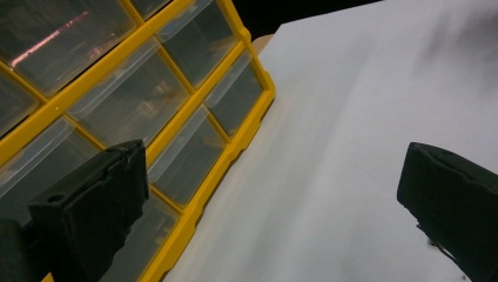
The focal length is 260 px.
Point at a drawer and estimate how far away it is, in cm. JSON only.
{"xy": [127, 108], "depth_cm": 26.2}
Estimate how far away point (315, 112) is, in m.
0.382
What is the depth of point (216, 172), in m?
0.356
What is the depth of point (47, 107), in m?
0.205
